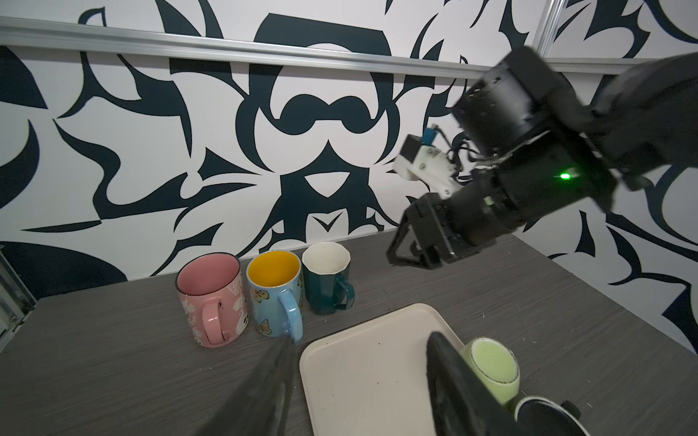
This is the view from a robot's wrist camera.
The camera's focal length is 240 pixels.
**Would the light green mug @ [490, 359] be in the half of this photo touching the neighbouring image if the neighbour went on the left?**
No

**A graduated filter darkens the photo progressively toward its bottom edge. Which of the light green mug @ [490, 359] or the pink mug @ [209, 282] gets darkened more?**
The light green mug

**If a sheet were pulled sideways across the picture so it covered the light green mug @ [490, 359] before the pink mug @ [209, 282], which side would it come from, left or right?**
Right

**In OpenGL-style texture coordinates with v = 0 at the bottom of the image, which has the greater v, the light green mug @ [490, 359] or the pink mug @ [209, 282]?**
The pink mug

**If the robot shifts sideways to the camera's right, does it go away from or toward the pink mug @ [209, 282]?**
Away from

